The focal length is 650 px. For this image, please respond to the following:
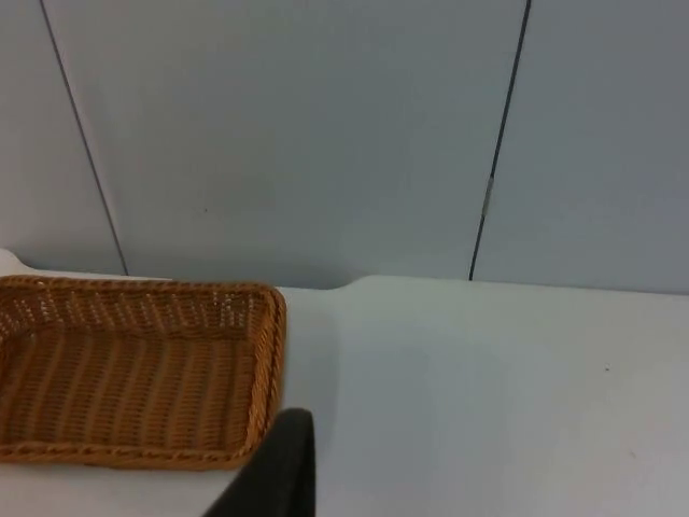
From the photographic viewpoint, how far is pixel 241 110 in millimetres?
612

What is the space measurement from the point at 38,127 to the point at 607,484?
0.622 meters

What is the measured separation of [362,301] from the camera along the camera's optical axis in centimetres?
72.0

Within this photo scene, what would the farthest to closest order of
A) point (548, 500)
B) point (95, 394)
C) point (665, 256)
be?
point (665, 256), point (95, 394), point (548, 500)

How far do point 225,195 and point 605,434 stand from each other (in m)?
0.437

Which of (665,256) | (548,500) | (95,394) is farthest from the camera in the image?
(665,256)

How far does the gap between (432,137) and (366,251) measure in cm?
16.5

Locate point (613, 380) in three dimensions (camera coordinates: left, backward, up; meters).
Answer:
(-0.262, -0.644, -0.101)

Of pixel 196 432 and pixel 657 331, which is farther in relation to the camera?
pixel 657 331

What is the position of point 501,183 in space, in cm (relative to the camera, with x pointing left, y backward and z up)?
(-15.4, -64.1, 9.1)

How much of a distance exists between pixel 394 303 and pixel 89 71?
37.6 cm

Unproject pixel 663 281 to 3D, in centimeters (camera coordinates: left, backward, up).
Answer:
(-34.6, -71.6, -0.5)

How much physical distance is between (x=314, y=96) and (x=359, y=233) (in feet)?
0.554

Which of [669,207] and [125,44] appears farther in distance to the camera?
[669,207]

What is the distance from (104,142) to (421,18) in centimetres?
33.2

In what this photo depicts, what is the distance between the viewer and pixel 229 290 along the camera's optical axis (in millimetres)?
636

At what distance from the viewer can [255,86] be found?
592 mm

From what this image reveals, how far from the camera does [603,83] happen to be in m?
0.555

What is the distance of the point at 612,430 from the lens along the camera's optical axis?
23.81 inches

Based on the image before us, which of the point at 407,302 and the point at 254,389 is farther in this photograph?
the point at 407,302

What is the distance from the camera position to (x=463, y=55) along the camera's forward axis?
549 mm

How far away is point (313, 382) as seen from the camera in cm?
64.2

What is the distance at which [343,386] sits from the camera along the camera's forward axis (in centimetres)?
63.9
